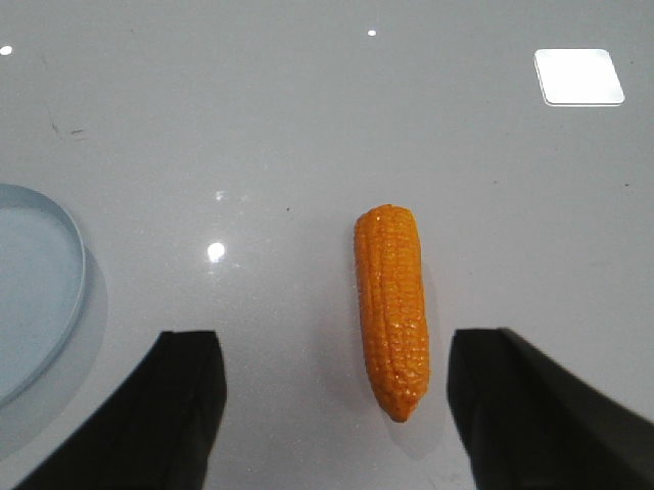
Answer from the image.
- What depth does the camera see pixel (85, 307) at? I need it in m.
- 0.348 m
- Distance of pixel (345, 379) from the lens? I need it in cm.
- 31.7 cm
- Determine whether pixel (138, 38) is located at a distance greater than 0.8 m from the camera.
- nope
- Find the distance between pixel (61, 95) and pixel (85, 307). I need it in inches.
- 8.7 in
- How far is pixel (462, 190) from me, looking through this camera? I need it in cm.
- 39.0 cm
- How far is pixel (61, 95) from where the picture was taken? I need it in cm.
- 45.8 cm
